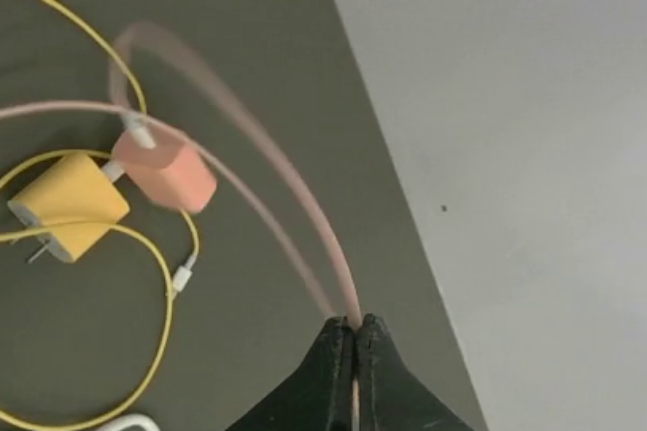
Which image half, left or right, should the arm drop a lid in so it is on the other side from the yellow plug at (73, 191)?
Right.
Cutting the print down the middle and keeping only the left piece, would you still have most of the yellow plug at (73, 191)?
Yes.
